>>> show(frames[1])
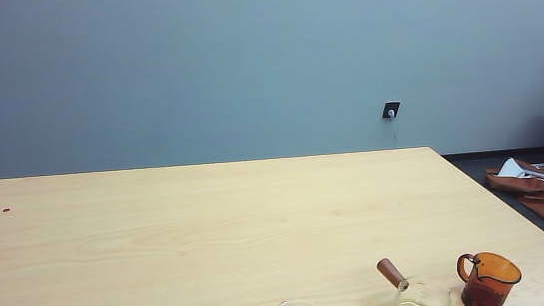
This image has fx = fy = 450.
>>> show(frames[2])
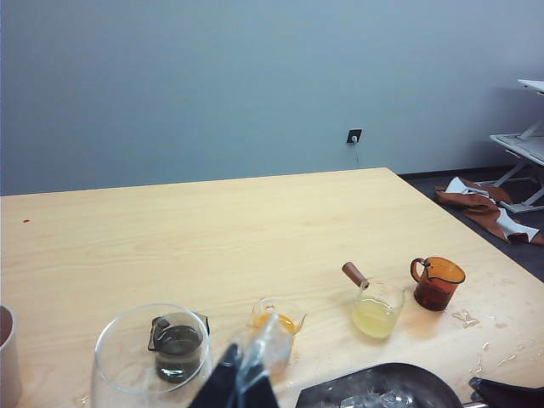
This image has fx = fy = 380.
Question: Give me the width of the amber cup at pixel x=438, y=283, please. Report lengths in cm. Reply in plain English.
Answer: Around 7.4 centimeters across.

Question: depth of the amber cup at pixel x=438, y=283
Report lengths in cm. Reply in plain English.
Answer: About 55.7 centimeters from the camera.

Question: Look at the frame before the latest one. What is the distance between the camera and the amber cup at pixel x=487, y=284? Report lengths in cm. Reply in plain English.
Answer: 56.0 centimeters, roughly.

